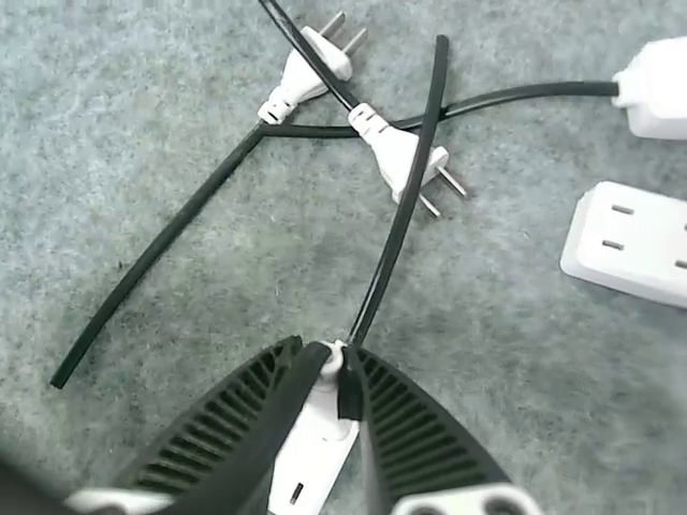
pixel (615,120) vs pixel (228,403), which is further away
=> Pixel (615,120)
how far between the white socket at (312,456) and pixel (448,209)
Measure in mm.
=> ~97 mm
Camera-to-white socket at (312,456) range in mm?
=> ~162 mm
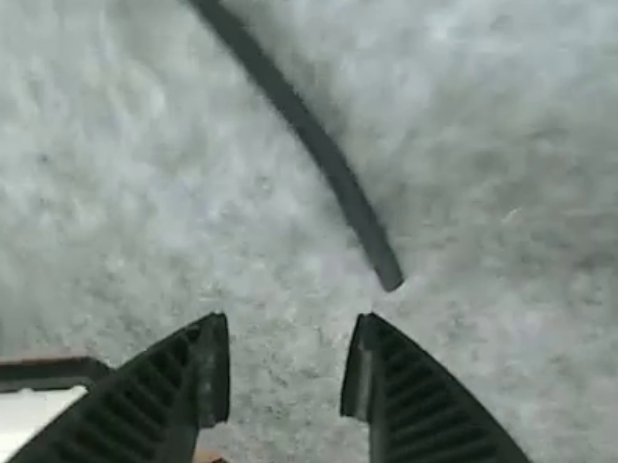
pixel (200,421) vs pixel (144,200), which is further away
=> Pixel (144,200)
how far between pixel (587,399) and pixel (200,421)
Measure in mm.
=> ~97 mm
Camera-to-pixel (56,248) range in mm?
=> ~153 mm
